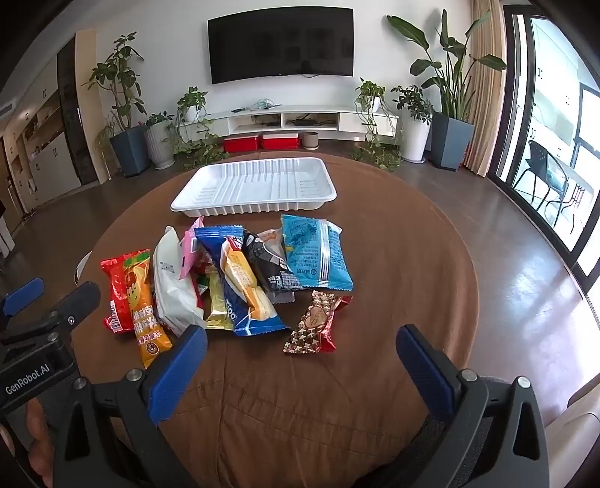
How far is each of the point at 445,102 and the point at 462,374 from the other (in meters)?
2.686

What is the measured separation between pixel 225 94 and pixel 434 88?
6.860ft

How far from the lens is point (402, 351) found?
0.310ft

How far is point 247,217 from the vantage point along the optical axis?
33.6cm

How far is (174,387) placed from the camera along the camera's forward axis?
70mm

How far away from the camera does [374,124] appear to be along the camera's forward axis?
5.230 ft

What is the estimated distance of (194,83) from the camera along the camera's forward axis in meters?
1.539

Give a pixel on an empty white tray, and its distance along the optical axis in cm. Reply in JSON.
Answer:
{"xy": [259, 188], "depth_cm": 45.0}

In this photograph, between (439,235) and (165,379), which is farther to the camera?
(439,235)

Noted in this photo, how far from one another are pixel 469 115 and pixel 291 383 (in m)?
3.033

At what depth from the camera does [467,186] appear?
1697 mm

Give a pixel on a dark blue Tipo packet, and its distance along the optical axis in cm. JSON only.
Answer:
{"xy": [240, 300], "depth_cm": 20.1}

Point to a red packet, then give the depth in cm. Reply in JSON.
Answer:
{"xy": [118, 285], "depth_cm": 21.3}

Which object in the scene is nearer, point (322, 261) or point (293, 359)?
point (293, 359)

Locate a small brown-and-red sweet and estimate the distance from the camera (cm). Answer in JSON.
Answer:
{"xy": [313, 327], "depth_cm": 19.8}

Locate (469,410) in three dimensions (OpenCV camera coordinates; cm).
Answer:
(5.0, 4.5, 4.4)

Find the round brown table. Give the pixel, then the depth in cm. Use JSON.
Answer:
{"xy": [413, 263], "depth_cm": 26.0}

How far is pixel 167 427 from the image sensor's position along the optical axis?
0.437 feet

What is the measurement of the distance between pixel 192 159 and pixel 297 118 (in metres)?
1.066

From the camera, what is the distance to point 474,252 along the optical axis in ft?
3.410

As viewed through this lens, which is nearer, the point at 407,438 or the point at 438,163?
the point at 407,438

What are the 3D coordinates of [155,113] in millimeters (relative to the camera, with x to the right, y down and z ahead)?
(-1504, -1509, 1656)
